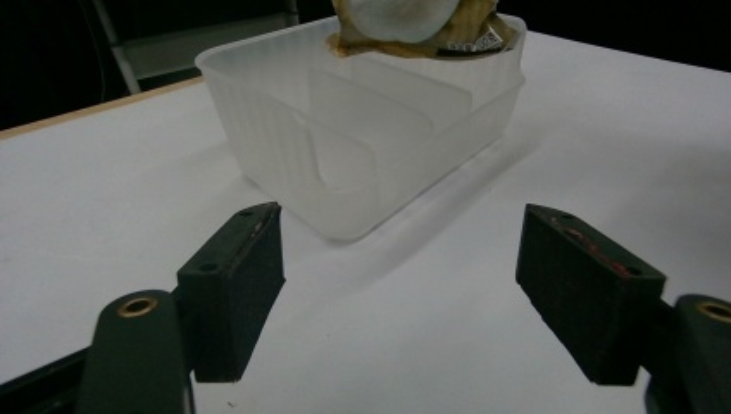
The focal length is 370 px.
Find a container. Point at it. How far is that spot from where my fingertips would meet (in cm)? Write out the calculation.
Where the fingertips would meet: pixel (399, 228), depth ≈ 11.2 cm
Container: pixel (343, 163), depth ≈ 23.9 cm
Forward = object depth − fingertip depth = 23.9 − 11.2 = 12.7 cm
Right of the fingertips ≈ -2.3 cm
Down from the fingertips ≈ -3.4 cm
Distance = √(forward² + right² + down²) = √(12.7² + (-2.3)² + (-3.4)²) = 13.3 cm
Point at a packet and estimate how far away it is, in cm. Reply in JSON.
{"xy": [447, 31], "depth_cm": 23.1}
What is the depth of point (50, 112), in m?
1.30
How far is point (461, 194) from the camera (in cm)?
27.9
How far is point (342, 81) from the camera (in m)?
0.28
